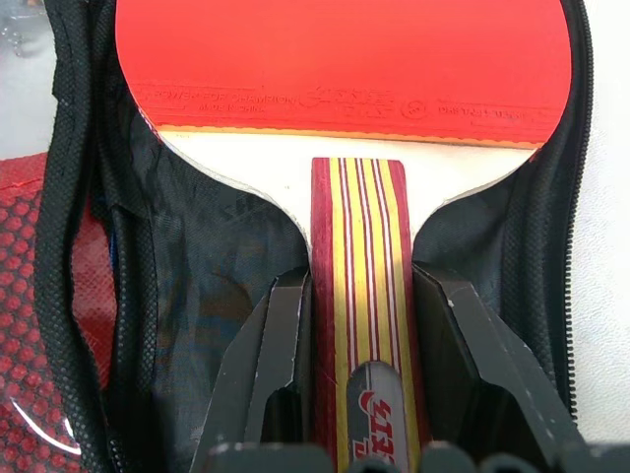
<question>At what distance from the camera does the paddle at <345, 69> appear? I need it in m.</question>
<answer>0.110 meters</answer>
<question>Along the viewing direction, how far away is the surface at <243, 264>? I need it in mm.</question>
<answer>113 millimeters</answer>
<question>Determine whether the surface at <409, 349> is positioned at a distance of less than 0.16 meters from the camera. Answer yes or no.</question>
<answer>Yes</answer>
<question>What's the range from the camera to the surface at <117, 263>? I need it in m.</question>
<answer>0.110 meters</answer>
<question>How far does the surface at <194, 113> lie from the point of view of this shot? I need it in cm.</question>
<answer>10.4 centimeters</answer>
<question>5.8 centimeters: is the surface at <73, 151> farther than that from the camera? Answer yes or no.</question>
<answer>Yes</answer>
